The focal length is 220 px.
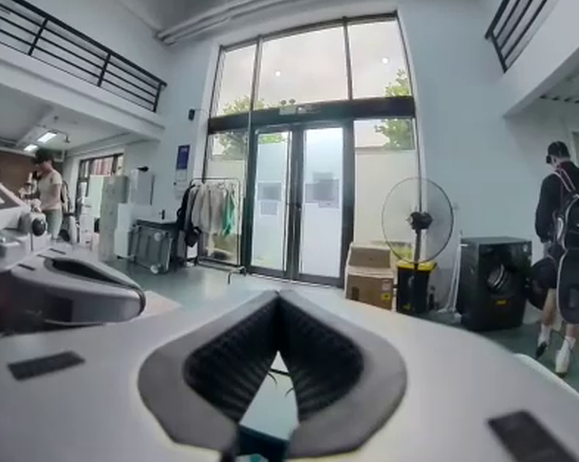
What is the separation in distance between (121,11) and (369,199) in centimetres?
584.7

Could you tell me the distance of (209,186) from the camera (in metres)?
3.355

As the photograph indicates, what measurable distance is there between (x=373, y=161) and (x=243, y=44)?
364.6cm

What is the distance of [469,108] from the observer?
7.463ft

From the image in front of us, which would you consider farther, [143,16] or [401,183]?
[143,16]

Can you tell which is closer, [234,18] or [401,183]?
[401,183]

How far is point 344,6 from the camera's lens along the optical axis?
8.497ft

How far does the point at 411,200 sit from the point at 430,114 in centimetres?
144.2

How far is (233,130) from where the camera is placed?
367.4cm

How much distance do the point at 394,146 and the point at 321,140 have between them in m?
1.097

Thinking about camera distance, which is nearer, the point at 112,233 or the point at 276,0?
the point at 276,0

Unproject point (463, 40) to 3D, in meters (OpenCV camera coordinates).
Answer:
(2.774, -2.710, 2.093)

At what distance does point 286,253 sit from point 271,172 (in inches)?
52.54

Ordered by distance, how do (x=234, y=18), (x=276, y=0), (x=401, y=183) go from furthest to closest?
(x=234, y=18)
(x=276, y=0)
(x=401, y=183)

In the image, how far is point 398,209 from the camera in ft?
7.286

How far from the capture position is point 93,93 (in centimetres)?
229.3

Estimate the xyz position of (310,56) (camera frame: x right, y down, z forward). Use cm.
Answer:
(41.2, -306.5, 315.7)

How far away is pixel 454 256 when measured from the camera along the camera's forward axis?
239.7 cm

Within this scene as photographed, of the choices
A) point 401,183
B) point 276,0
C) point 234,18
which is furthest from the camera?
point 234,18

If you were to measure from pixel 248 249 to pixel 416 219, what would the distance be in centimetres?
262.4

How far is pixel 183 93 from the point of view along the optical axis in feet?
12.116

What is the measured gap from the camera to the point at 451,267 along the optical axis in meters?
2.419

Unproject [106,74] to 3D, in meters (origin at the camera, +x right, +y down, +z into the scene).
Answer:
(-3.295, -2.614, 2.561)
